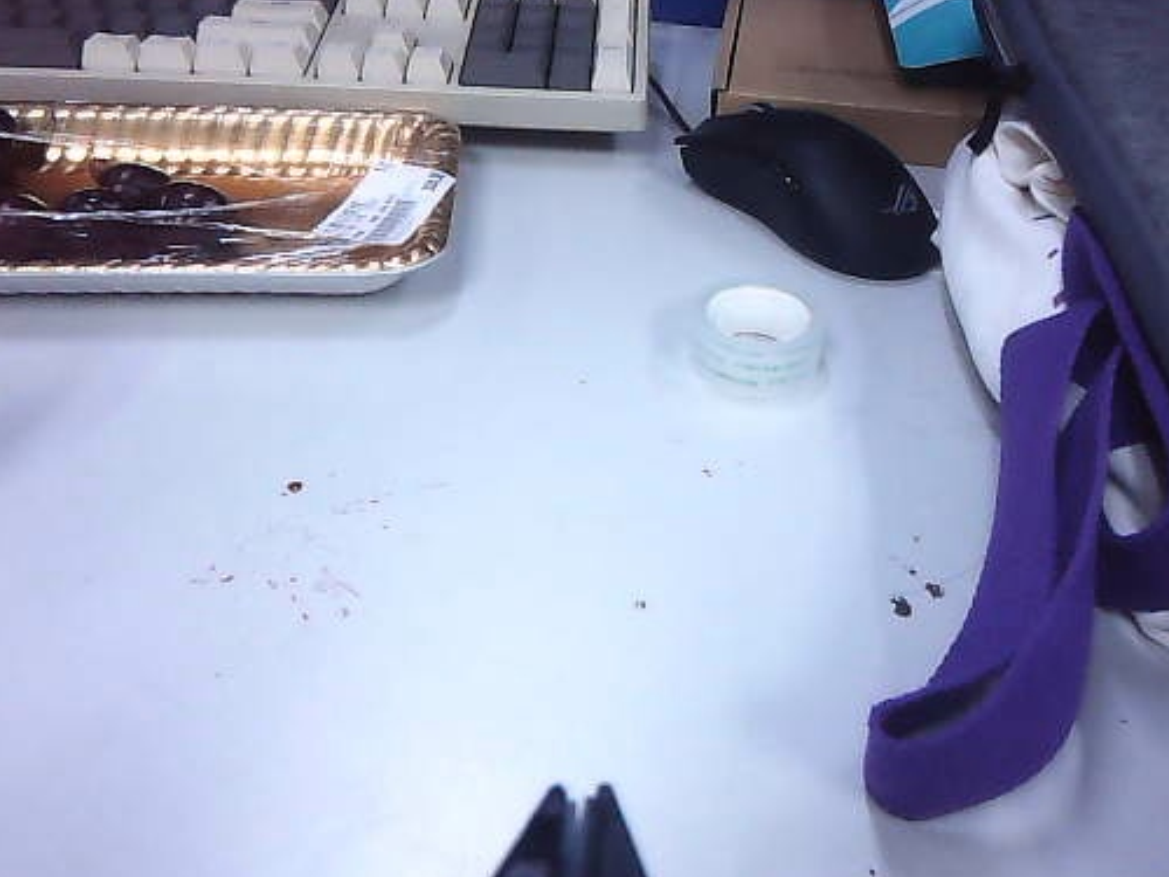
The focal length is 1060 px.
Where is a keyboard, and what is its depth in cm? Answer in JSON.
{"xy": [80, 10], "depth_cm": 49.2}
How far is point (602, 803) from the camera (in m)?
0.235
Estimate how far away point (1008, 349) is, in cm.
31.3
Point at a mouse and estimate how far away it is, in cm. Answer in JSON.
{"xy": [791, 167], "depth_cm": 43.4}
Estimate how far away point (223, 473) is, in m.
0.310
